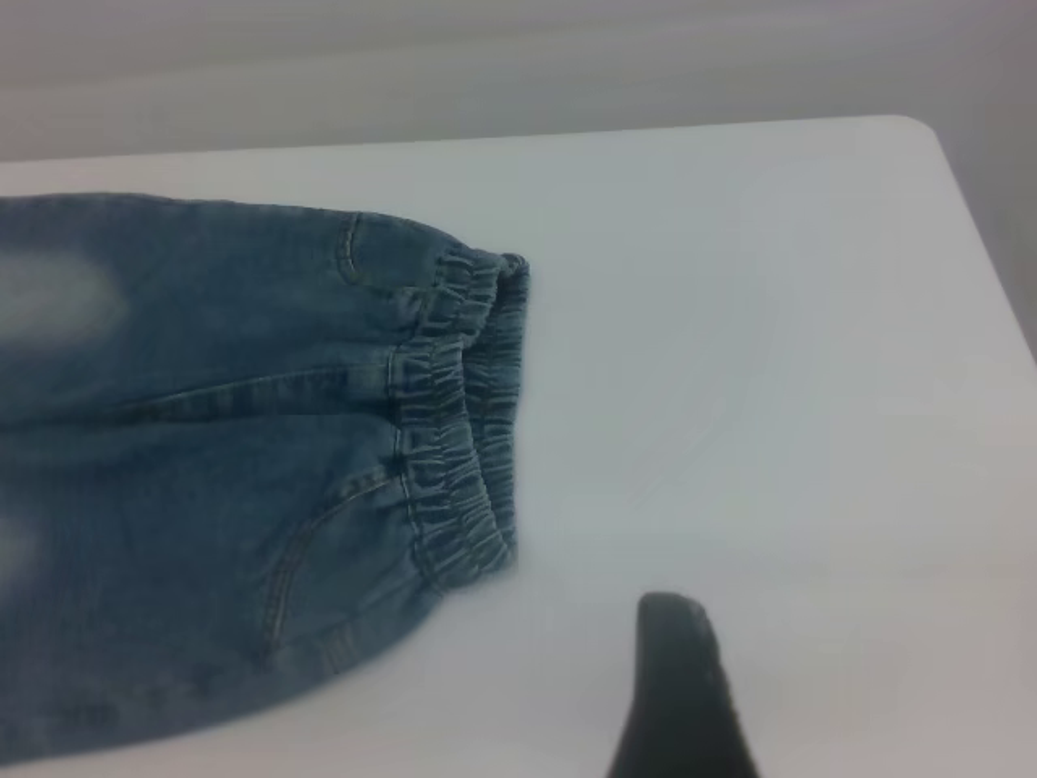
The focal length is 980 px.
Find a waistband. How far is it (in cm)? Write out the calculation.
Pixel: (460, 422)
Edges: (398, 415), (513, 422)
Size in pixels = √((513 − 398)² + (422 − 415)²) = 115 px
Physical size ≈ 6.4 cm
Depth = focal length × physical size ÷ size in pixels = 980 × 6.4 ÷ 115 = 54.5 cm
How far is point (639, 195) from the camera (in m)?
0.666
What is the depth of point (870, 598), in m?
0.464
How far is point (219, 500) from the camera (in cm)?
52.4
